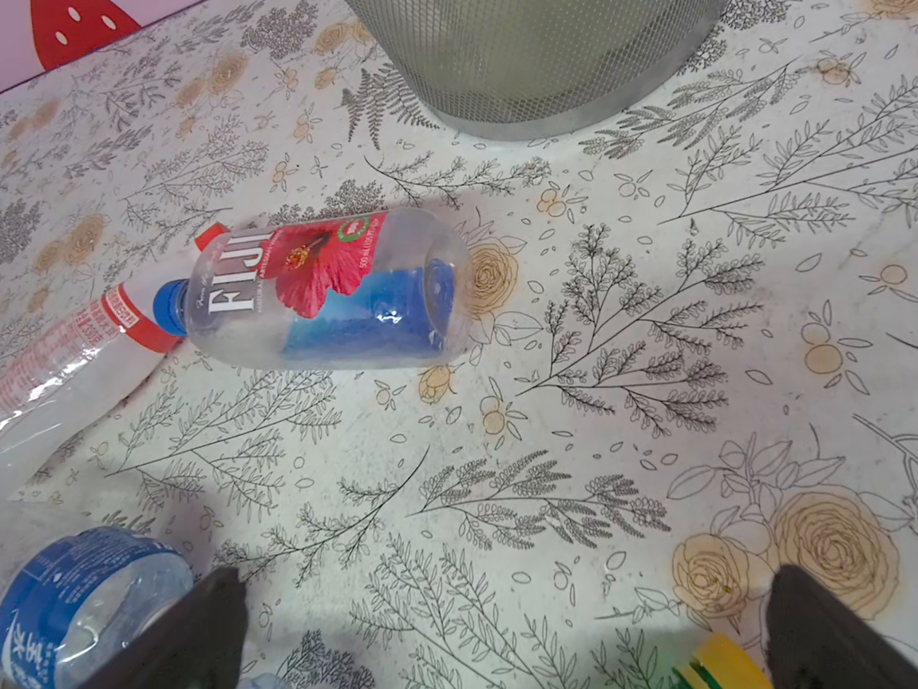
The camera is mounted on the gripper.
quick one: does the white-capped bottle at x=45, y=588 move right or left to get to the yellow cap at x=726, y=677?
[A] right
[B] left
A
Would moving the gripper ahead by 5 centimetres carry its fingertips past the white-capped bottle?
[A] Yes
[B] No
B
To avoid the yellow cap at x=726, y=677, does the gripper need to move down or up in the image?
[A] up
[B] down
A
